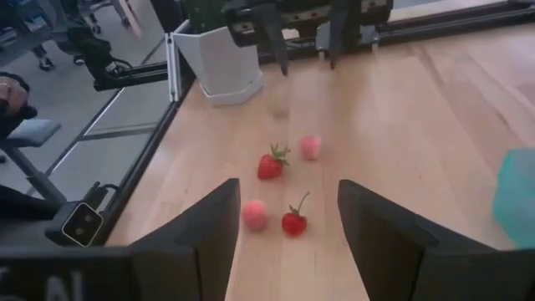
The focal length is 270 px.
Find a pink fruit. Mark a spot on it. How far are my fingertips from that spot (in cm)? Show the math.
Where the fingertips would meet: at (293, 196), depth ≈ 10.9 cm
Pink fruit: at (311, 142), depth ≈ 37.0 cm
Forward = object depth − fingertip depth = 37.0 − 10.9 = 26.1 cm
Right of the fingertips ≈ 5.0 cm
Down from the fingertips ≈ -2.9 cm
Straight-line distance = √(forward² + right² + down²) = √(26.1² + 5.0² + (-2.9)²) = 26.7 cm
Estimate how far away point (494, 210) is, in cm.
26.9
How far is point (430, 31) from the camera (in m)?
0.536
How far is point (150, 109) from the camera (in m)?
2.419
